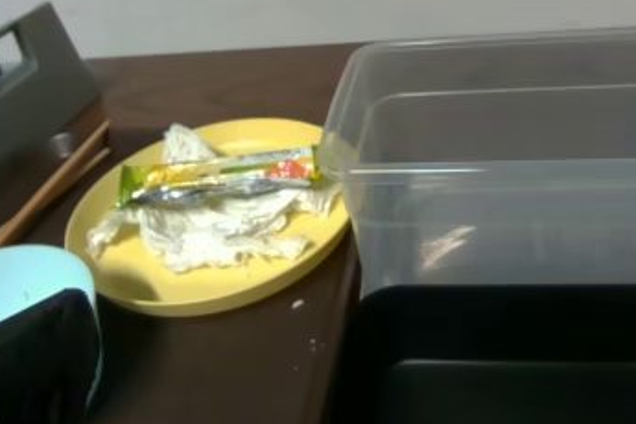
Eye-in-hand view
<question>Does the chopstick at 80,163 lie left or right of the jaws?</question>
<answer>left</answer>
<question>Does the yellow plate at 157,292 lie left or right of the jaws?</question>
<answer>left</answer>
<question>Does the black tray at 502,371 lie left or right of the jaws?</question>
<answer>right</answer>
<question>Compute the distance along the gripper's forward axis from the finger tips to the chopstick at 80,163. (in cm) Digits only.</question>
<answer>32.3</answer>
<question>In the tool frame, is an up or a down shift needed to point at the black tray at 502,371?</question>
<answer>down</answer>
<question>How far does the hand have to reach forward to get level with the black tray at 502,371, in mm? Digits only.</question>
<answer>131</answer>
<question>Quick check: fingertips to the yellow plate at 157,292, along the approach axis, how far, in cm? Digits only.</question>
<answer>19.1</answer>
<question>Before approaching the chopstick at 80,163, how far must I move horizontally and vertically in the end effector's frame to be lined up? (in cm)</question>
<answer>left by 23.1, down by 13.9</answer>
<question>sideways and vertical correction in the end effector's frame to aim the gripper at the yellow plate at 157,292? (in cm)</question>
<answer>left by 12.7, down by 15.0</answer>
